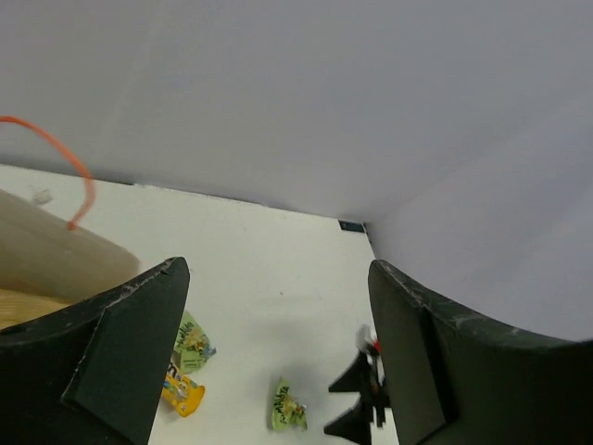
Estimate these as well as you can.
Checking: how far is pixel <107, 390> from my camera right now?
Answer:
~8.7 centimetres.
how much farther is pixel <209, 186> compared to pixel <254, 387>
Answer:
~12.7 centimetres.
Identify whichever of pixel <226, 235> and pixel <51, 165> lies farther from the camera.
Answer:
Pixel <226, 235>.
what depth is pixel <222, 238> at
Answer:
~75.9 centimetres.
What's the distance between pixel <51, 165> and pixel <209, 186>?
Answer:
~28.4 centimetres.
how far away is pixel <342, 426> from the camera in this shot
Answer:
~57.2 centimetres.
